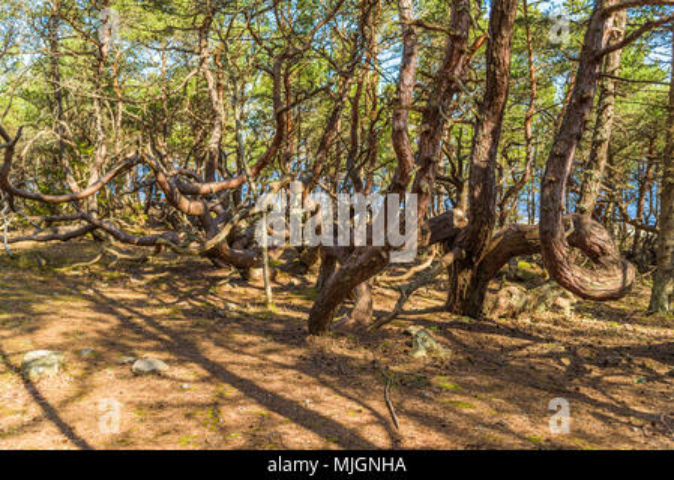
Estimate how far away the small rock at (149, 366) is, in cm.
428.5
